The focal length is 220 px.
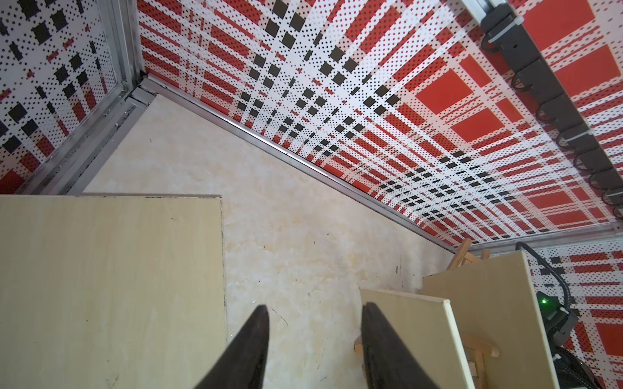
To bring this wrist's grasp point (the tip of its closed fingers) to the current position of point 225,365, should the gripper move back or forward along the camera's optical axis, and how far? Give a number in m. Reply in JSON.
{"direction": "back", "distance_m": 0.033}

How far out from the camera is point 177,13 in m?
0.37

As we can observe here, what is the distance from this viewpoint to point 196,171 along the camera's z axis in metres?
0.45

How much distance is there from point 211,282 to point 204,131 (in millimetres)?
300

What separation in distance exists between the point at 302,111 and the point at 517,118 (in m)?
0.42

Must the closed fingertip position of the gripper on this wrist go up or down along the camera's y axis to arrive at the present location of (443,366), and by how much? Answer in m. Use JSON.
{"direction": "down", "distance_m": 0.135}

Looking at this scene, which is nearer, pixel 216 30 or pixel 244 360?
pixel 244 360

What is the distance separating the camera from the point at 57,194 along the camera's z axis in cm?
35.1

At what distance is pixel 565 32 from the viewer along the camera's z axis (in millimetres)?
293

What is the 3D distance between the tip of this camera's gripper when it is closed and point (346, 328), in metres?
0.49

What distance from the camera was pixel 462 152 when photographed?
51.8cm

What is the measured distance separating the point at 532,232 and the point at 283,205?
2.736 ft

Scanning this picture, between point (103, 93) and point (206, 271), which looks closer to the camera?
point (206, 271)

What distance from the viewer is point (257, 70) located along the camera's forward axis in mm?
436

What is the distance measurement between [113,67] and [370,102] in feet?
1.69

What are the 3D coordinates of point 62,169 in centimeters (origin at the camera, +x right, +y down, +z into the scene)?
(-42.7, -3.7, 37.0)

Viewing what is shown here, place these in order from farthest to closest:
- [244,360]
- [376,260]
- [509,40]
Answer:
[376,260] > [509,40] > [244,360]

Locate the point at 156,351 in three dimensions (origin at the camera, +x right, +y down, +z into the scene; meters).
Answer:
(-0.240, 0.226, 0.332)

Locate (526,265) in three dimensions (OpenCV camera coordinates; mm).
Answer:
(360, 117, 371)

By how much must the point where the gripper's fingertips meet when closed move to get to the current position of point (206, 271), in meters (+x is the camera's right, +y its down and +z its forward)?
(-0.198, 0.085, 0.304)

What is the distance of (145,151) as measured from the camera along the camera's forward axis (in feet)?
1.36

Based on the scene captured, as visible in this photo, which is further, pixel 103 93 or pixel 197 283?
pixel 103 93

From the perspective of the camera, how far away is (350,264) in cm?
58.3

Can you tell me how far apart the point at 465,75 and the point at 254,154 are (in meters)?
0.45

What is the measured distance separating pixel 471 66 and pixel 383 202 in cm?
47.0

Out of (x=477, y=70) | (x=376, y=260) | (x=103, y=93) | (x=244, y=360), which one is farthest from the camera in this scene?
(x=376, y=260)

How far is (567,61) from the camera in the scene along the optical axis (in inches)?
12.59
